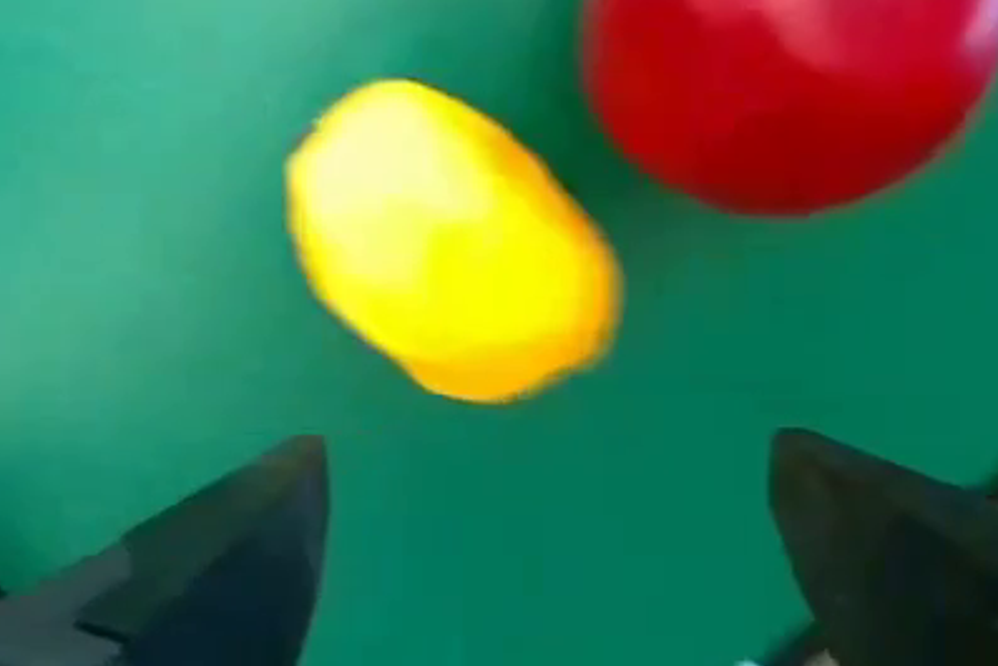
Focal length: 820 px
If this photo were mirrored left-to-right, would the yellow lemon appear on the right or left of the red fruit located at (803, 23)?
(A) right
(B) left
A

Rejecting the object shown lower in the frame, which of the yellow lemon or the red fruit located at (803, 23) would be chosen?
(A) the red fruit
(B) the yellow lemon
A

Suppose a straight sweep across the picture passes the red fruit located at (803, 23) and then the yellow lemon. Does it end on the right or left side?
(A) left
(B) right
A

